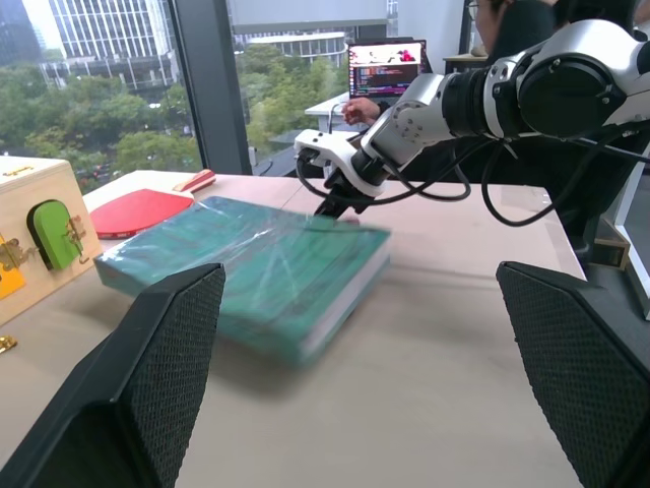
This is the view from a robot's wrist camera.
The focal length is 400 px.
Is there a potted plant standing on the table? No, there is no potted plant on the table.
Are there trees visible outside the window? Yes, there are green trees outside the window.
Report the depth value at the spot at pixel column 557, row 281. ~82 mm
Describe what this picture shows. Two black gripper fingers frame a table by large windows, where another robot arm is at a thick green book near a red paddle and a wooden box, with a person and a screen in the background.
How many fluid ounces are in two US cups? Two US cups hold 16 US fluid ounces.
